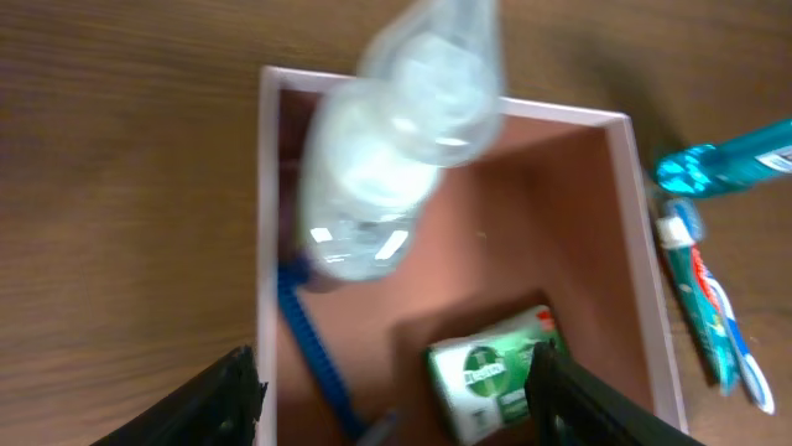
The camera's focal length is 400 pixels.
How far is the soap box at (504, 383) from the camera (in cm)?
22.3
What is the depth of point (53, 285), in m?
0.198
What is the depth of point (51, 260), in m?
0.200
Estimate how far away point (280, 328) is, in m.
0.228
